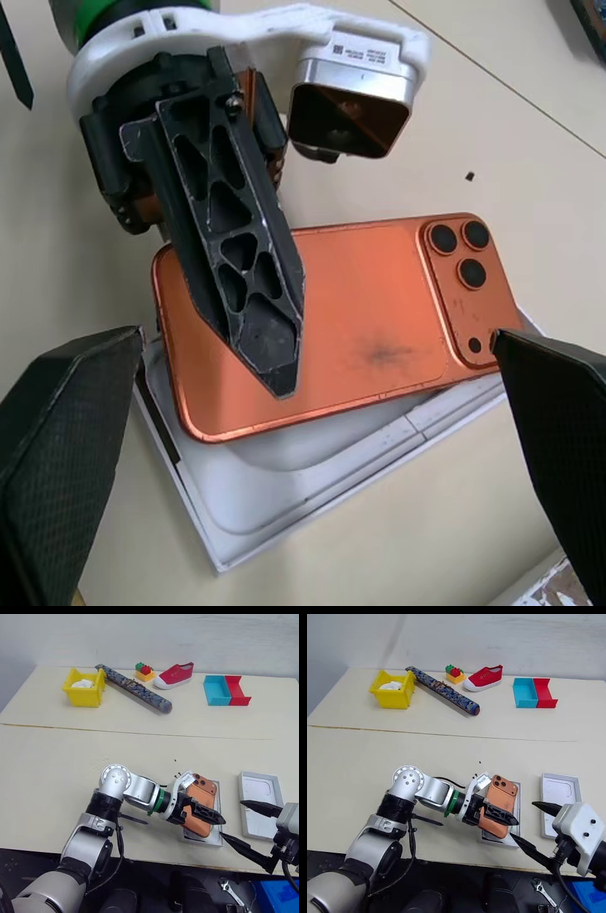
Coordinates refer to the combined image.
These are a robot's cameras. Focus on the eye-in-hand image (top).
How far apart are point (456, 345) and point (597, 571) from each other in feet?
0.458

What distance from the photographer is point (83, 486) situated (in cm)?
7.0

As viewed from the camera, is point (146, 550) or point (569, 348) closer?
point (569, 348)

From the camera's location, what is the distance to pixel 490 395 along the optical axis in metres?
0.227

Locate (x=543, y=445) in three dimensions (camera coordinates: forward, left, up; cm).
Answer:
(8.4, -4.0, -2.4)

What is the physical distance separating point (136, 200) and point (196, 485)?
10.9cm

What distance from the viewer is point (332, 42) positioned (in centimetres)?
15.6

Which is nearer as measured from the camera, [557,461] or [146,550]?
[557,461]

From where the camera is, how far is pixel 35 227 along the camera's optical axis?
9.58 inches

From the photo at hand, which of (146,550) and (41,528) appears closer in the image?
(41,528)

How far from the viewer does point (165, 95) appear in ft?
0.459

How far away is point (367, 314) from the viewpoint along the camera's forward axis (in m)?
0.199

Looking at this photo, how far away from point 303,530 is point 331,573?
0.058 ft

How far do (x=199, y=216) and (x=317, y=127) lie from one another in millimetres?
79

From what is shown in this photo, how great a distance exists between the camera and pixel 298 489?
0.194 metres

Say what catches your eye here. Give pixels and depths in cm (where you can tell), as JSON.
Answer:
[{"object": "shallow white cardboard box", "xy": [303, 485], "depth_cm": 19.5}, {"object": "flat orange-copper phone", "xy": [341, 317]}]

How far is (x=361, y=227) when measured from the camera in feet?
0.685

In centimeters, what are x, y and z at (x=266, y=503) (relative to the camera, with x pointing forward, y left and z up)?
(18.9, 1.4, -7.6)
